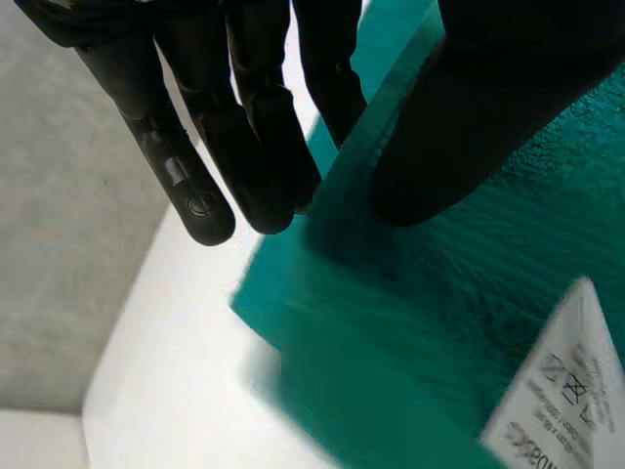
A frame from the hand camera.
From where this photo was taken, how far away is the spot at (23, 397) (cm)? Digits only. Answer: 57.7
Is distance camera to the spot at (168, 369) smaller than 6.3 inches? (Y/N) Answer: N
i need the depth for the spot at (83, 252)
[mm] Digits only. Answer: 596
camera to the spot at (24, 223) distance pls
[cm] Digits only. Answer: 54.7
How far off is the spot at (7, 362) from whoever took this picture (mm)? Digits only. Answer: 560
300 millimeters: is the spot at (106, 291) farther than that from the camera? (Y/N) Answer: Y
